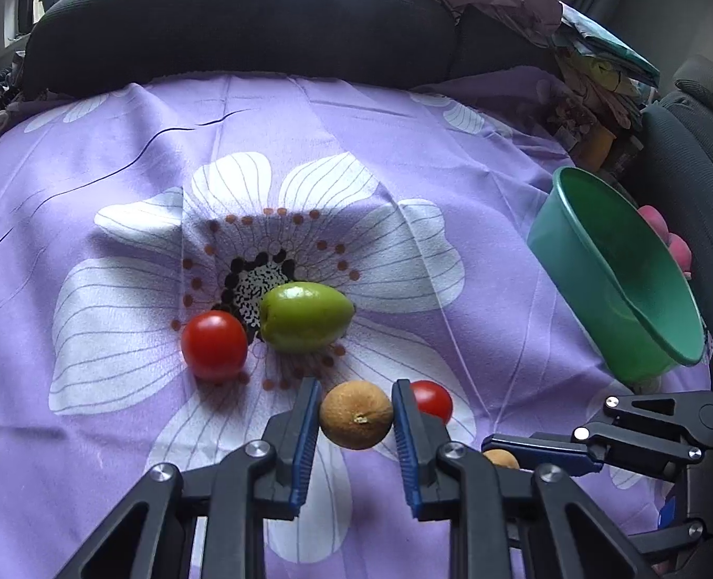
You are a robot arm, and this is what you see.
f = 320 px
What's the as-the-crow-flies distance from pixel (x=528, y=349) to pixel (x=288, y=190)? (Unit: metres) A straight line from pixel (x=528, y=349) to pixel (x=288, y=190) would be 0.167 m long.
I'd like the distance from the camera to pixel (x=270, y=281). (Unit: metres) Pixel (x=270, y=281) is at a depth of 0.163 m.
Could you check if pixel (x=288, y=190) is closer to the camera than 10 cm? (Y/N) N.
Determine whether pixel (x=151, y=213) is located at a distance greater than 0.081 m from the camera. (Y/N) Y.
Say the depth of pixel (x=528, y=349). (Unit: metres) Pixel (x=528, y=349) lies at roughly 0.160 m from the camera.
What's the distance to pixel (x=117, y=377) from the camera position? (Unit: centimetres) The estimated depth of pixel (x=117, y=377) from the camera is 10.5 cm.
